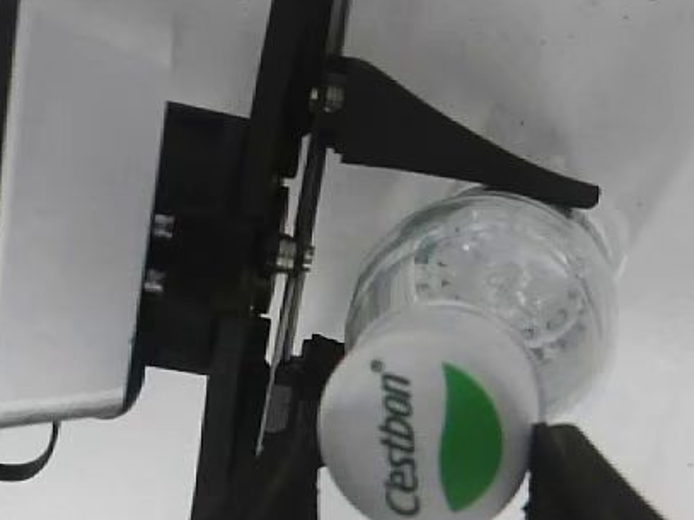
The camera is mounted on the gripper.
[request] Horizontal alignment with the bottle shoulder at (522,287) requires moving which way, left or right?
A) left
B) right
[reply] B)
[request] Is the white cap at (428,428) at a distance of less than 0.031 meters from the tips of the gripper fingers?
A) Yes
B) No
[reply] A)
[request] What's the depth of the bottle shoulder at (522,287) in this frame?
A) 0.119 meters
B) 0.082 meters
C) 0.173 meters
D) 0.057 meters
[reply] C)
